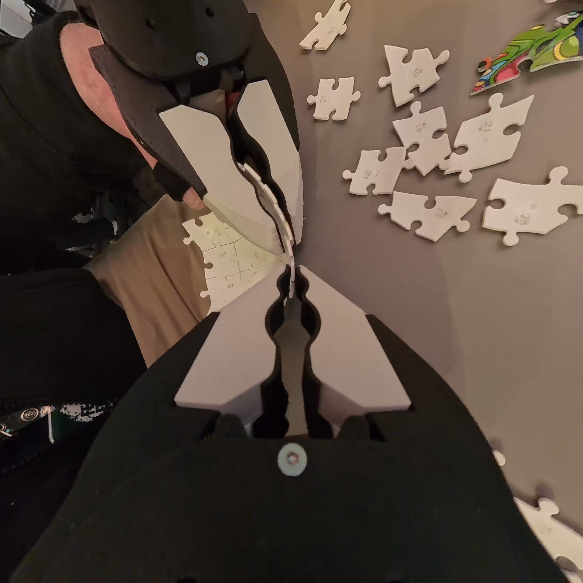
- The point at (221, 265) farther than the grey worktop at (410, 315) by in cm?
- 5.9 centimeters
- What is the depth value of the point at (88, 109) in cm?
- 17.0 centimeters
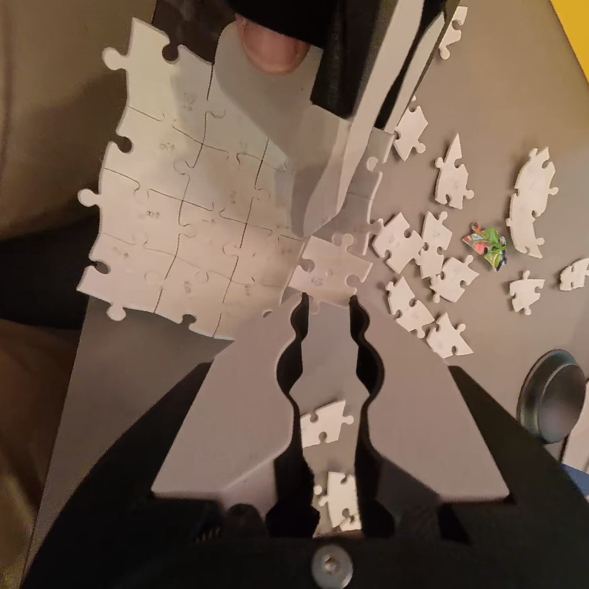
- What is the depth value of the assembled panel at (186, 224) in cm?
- 15.2 centimeters
